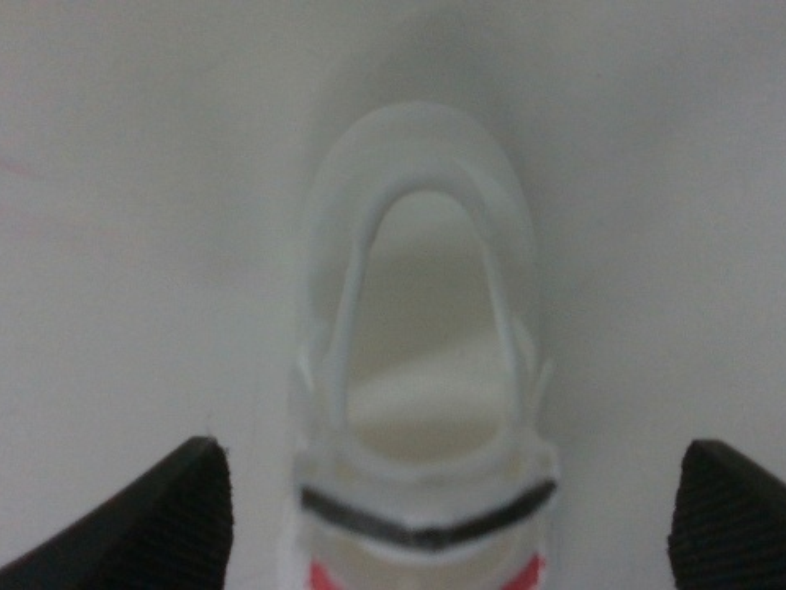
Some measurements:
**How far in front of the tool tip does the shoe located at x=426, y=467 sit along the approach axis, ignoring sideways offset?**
Around 1.1 cm.

